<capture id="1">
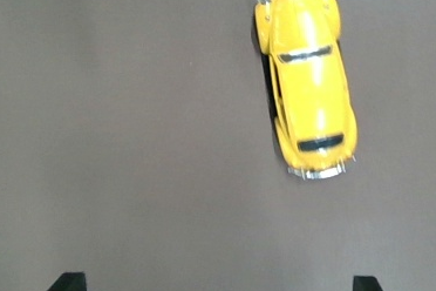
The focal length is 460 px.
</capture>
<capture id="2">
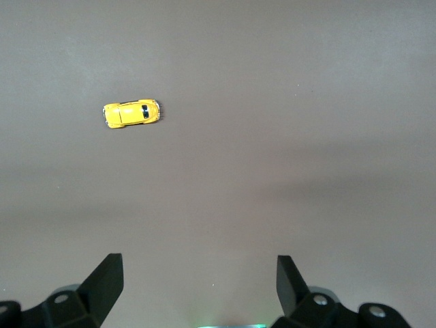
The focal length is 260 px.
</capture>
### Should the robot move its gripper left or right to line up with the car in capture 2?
Left.

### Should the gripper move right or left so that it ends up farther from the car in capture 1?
Left.

